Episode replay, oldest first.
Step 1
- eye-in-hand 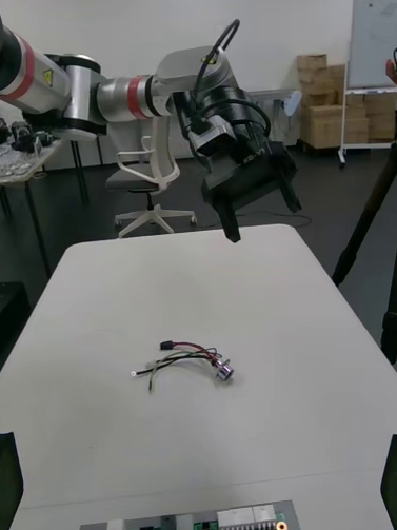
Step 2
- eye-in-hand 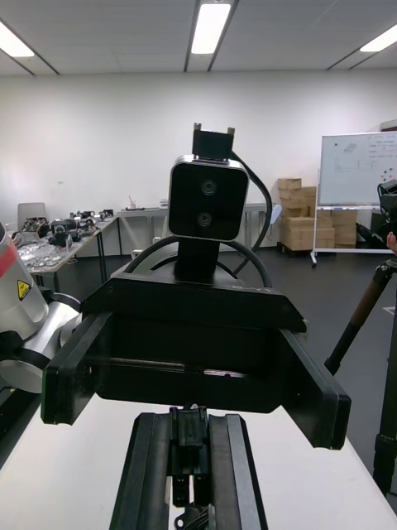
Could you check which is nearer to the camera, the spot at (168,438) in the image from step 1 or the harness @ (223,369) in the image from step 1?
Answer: The spot at (168,438) in the image from step 1.
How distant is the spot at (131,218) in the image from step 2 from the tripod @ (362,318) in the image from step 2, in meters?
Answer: About 4.17m.
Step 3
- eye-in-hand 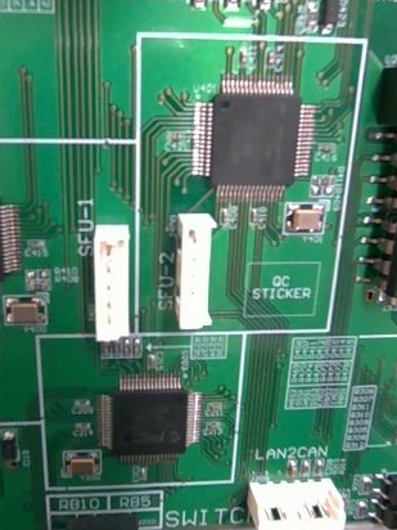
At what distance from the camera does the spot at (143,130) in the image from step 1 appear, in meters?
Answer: About 4.85m.
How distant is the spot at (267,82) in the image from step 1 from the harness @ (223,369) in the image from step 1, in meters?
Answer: About 4.69m.
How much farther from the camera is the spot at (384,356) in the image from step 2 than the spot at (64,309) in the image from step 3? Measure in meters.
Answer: 2.33m.
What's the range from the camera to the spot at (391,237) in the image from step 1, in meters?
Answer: About 2.97m.
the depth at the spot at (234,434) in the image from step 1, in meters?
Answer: About 0.64m.
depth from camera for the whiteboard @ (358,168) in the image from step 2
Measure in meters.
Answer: About 4.16m.
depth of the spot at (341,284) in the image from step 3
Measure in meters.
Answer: About 0.07m.
